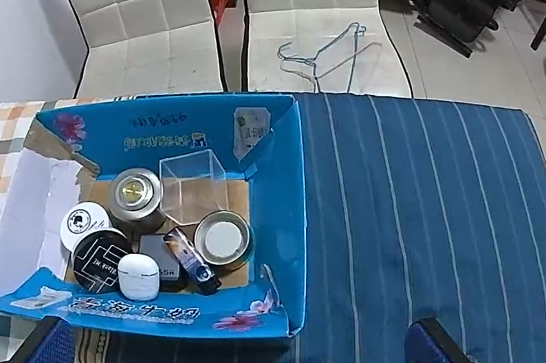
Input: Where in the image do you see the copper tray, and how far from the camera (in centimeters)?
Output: I don't see a copper tray.
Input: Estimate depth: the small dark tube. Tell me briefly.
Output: The small dark tube sits about 43.1 cm away.
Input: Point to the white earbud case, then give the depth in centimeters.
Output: (138, 273), 40.8 cm
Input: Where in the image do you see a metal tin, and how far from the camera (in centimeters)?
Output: (136, 194), 45.6 cm
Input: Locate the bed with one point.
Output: This image doesn't seem to have a bed in it.
